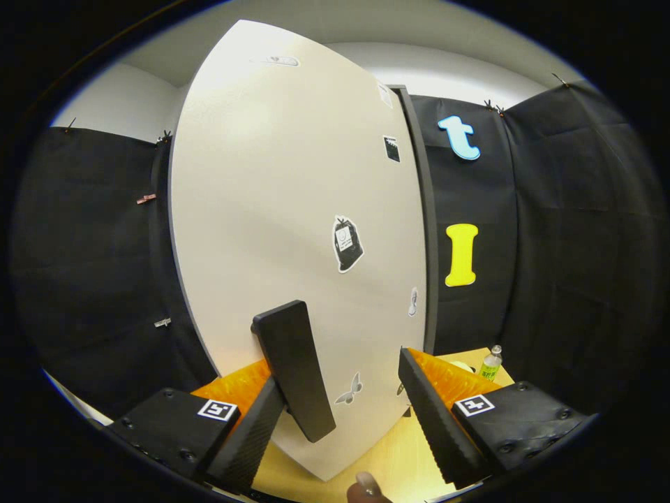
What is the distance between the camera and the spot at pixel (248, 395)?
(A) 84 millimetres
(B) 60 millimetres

(A)

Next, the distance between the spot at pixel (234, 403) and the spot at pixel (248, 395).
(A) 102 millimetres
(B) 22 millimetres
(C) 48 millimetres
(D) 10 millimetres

(D)

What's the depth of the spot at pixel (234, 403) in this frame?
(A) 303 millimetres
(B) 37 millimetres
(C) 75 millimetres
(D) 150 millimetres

(C)

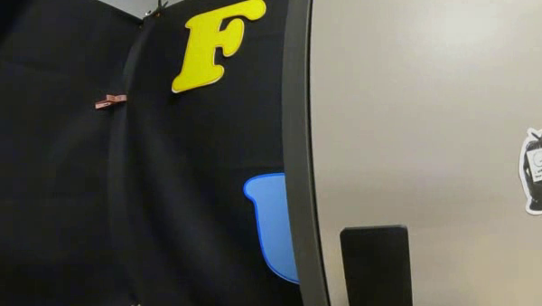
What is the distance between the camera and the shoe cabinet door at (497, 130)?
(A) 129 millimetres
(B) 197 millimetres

(A)

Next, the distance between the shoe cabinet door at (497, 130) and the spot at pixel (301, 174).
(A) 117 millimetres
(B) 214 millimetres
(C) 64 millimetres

(A)

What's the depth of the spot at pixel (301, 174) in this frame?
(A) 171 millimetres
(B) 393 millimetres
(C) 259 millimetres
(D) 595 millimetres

(A)

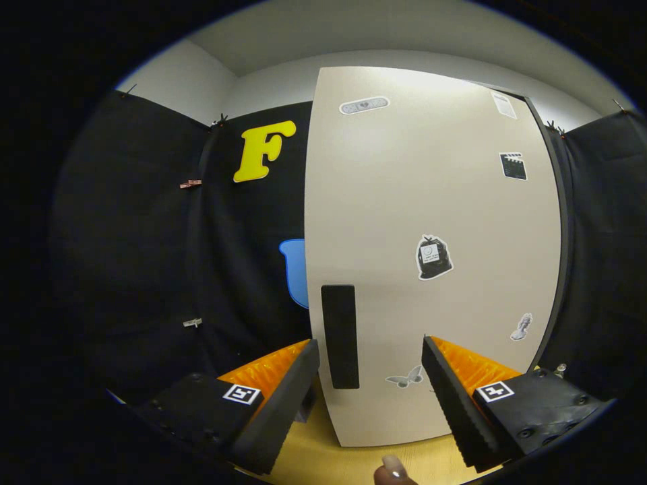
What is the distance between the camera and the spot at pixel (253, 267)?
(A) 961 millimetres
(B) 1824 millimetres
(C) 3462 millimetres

(A)

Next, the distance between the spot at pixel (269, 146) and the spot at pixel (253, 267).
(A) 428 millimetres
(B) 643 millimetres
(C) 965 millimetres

(B)

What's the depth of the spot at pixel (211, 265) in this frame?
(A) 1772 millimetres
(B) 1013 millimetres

(B)

